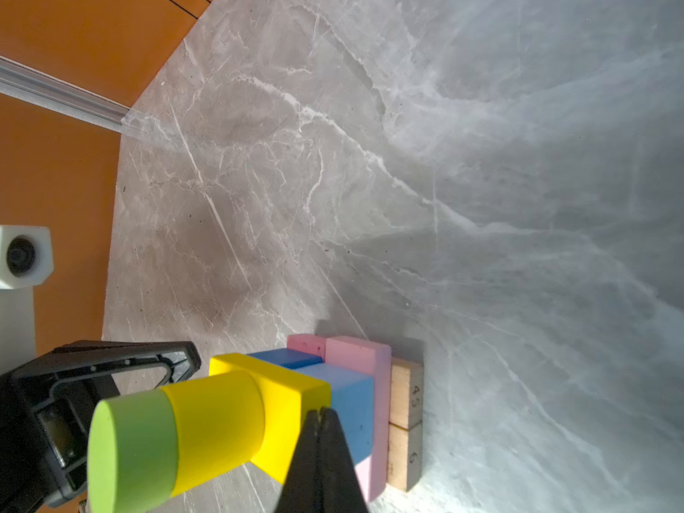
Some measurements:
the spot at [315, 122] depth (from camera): 21.4cm.
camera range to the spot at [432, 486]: 14.2cm.
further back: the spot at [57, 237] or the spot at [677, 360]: The spot at [57, 237].
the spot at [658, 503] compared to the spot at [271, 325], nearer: The spot at [658, 503].
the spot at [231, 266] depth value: 26.9cm.
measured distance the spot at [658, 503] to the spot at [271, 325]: 19.6cm.
